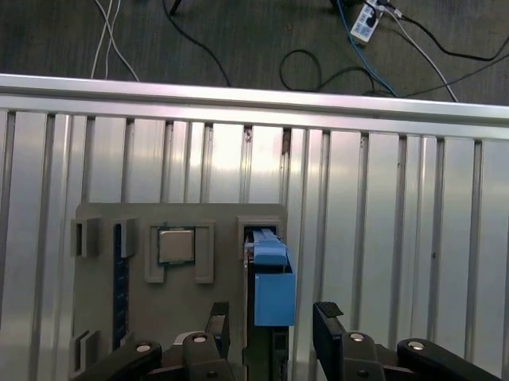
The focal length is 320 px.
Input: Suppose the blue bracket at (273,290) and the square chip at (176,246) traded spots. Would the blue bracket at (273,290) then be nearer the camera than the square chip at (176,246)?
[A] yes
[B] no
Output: [B]
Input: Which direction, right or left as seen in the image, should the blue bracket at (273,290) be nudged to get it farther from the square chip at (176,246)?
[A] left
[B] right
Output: [B]
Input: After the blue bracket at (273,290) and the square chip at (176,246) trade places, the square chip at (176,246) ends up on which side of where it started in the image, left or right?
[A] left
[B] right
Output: [B]
